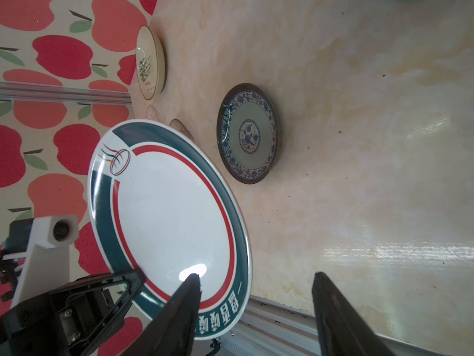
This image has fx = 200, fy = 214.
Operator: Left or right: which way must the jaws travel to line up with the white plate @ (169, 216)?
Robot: left
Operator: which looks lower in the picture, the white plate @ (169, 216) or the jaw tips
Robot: The jaw tips
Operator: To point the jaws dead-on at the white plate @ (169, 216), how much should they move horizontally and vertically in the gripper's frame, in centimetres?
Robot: left by 7.7, down by 2.9
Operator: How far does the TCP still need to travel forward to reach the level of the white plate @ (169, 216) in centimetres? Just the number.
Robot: 8.3
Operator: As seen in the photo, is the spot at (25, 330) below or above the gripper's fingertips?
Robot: Below
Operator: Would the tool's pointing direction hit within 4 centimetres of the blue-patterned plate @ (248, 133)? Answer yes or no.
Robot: Yes
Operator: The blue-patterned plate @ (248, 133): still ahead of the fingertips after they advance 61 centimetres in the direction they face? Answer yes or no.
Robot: No
